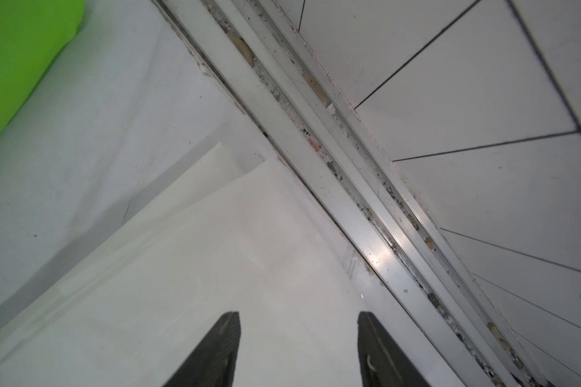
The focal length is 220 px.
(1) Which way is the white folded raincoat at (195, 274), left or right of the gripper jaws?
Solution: left
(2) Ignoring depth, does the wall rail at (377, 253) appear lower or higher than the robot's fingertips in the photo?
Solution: higher
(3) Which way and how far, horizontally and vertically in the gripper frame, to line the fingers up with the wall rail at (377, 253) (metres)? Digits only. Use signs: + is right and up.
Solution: [0.062, -0.031]
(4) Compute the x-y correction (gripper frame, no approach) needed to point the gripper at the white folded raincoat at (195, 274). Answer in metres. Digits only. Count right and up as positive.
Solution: [-0.072, -0.024]
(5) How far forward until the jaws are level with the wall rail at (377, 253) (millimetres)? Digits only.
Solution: 81
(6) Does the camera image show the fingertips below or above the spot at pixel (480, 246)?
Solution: below
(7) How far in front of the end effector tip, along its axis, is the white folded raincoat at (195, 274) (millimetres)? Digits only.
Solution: 51
